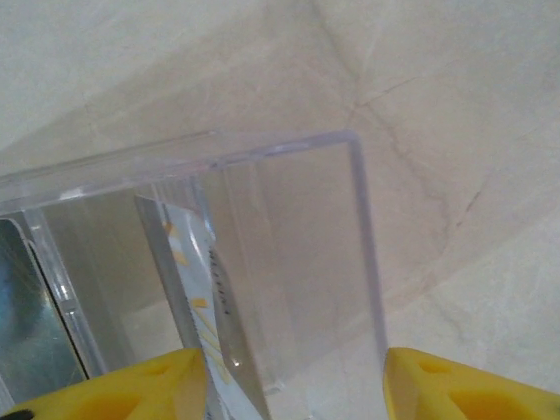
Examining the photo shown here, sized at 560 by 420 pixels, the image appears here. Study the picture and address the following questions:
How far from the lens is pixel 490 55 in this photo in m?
0.152

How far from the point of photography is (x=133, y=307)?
0.455 ft

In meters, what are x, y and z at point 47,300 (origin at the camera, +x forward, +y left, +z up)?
(0.128, 0.076, -0.030)

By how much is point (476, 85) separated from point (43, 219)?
0.535ft

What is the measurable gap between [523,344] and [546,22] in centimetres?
15.0

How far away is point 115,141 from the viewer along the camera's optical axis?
127mm

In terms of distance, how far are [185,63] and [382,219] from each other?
92 millimetres

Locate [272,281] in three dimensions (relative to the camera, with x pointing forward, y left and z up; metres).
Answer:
(0.151, 0.003, -0.028)

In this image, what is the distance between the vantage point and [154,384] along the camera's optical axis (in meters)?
0.072

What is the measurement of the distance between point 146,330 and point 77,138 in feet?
0.231

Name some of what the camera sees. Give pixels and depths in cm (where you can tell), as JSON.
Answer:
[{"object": "clear plastic box", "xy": [360, 231]}, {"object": "pale whitish credit card", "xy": [198, 300]}, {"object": "dark credit card", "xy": [18, 311], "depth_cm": 12.6}]

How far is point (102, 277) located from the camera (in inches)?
5.25

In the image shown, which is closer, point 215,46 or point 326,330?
point 215,46

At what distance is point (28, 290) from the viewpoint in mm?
125

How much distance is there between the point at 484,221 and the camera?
17.0 centimetres

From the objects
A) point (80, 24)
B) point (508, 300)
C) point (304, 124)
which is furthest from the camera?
point (508, 300)

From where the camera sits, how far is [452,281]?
17.3 cm

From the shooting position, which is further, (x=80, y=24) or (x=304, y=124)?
(x=304, y=124)
